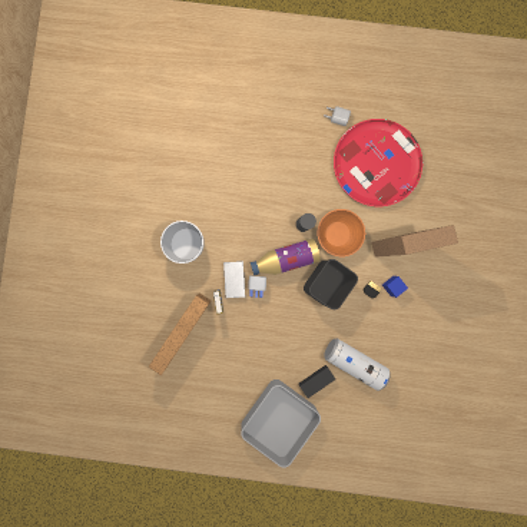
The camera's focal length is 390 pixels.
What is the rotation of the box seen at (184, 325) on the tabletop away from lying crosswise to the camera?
~56°
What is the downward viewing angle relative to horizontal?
~86°
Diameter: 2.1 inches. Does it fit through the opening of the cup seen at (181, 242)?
yes
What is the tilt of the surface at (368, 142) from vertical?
~90°
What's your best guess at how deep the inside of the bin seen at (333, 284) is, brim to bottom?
~2.8 inches
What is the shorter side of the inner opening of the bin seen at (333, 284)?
~2.8 inches
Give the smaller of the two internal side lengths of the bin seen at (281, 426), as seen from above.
~4.7 inches
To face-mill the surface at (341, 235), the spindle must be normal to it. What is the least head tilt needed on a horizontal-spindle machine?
~88°
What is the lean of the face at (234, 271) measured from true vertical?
~90°
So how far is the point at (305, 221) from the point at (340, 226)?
~4.2 inches
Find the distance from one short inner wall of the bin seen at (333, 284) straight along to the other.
~3.4 inches
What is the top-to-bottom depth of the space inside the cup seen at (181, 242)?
~2.9 inches
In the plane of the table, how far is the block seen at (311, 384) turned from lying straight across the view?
~34°
